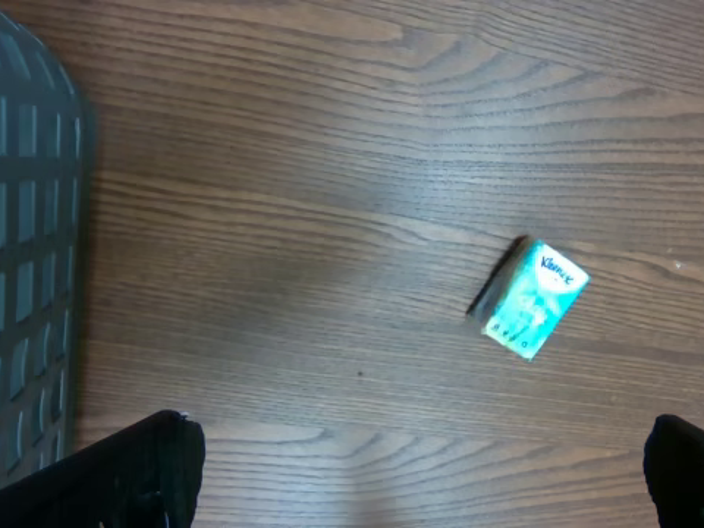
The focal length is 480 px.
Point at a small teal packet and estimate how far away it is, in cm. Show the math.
Location: (530, 294)
Endpoints: (497, 339), (560, 254)
Size in pixels = √((560 - 497)² + (339 - 254)²) = 106 px
Actual size ≈ 7.2 cm
Distance from the camera = focal length × actual size / size in pixels = 480 × 7.2 / 106 = 32.6 cm
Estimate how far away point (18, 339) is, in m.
0.219
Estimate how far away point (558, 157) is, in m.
0.340
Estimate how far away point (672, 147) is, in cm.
35.2
